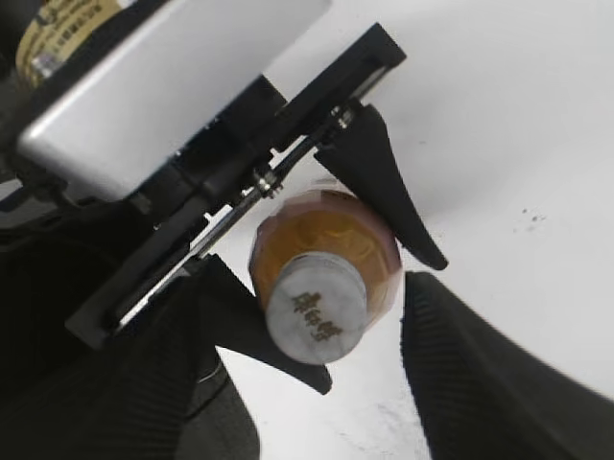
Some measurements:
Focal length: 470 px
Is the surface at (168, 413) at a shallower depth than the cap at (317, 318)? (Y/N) Y
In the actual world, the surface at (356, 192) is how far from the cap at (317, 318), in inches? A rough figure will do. 3 inches
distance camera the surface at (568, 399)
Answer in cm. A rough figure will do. 7 centimetres
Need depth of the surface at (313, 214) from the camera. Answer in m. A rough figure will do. 0.18 metres
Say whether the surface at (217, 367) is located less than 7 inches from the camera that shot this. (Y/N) N
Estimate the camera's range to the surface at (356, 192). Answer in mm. 197 millimetres
